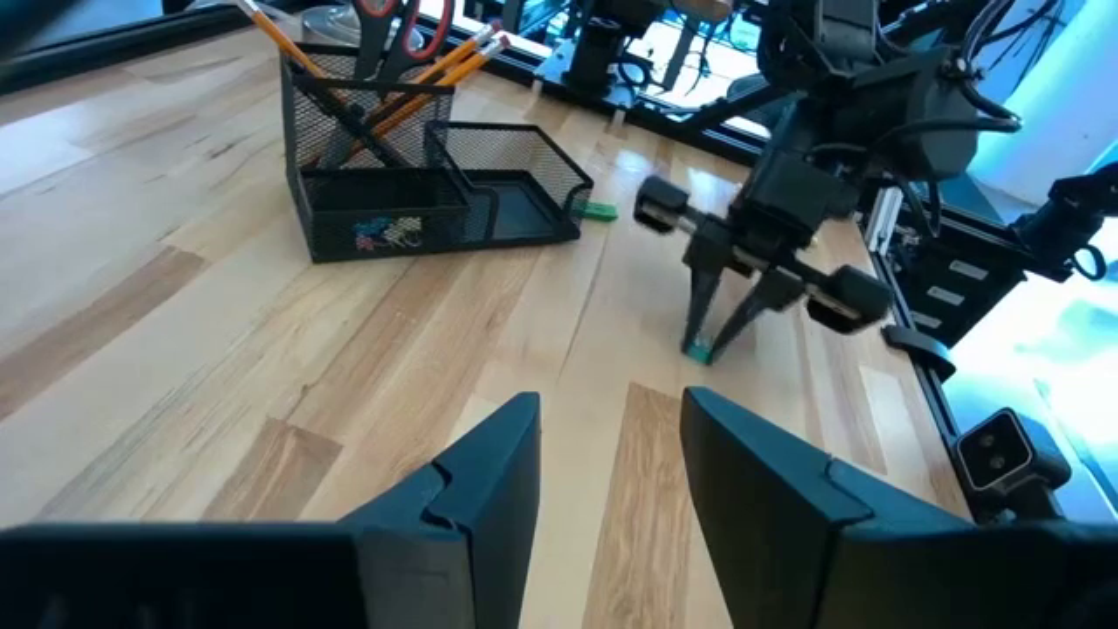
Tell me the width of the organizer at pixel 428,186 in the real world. 111 millimeters.
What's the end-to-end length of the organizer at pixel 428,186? 214 millimeters.
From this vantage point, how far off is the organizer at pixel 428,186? 429 millimeters.
